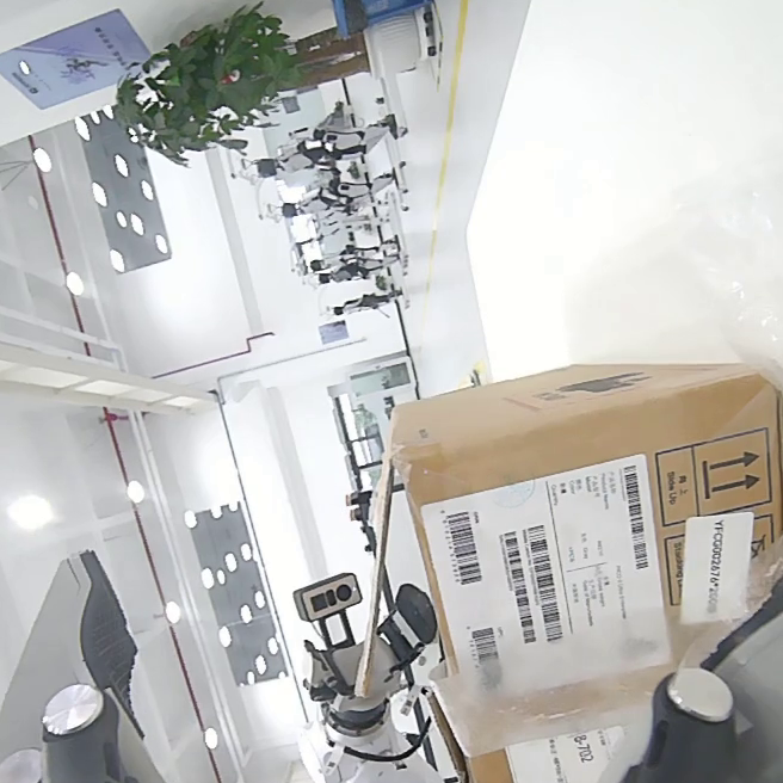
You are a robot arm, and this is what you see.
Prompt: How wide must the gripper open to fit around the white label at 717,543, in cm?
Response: Around 2.9 centimetres.

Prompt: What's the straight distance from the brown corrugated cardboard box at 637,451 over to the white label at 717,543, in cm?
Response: Around 5.6 centimetres.

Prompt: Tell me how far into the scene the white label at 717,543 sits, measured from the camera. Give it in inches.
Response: Around 10.0 inches.

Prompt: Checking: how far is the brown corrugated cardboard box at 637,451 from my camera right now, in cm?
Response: Around 24.4 centimetres.

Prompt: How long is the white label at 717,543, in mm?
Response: Around 47 millimetres.

